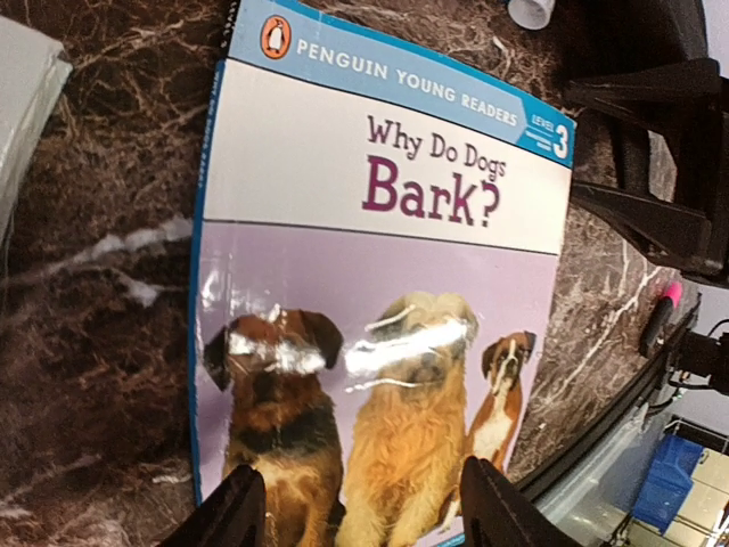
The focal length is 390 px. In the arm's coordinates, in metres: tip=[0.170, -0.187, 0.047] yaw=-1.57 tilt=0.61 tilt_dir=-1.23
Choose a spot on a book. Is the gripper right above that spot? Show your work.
Book: at (376, 286)
Spot straight below the gripper: (309, 427)
Gap right in the picture ≈ 0.025 m
Gap up in the picture ≈ 0.043 m
Picture right, in the arm's axes = (cos(yaw), sin(yaw)) = (cos(-1.57), sin(-1.57)) = (0.001, -1.000)
Picture up, in the arm's axes = (-sin(yaw), cos(yaw)) = (1.000, 0.001)
Move = gap right × picture right + gap up × picture up = 0.025 × (0.001, -1.000) + 0.043 × (1.000, 0.001) = (0.043, -0.025) m
Target = tip + move = (0.170, -0.187) + (0.043, -0.025) = (0.213, -0.212) m
Length of the move = √(0.043² + (-0.025)²) = 0.050 m
Lined up (within 0.02 m)? 0.050 ≥ 0.02, so no
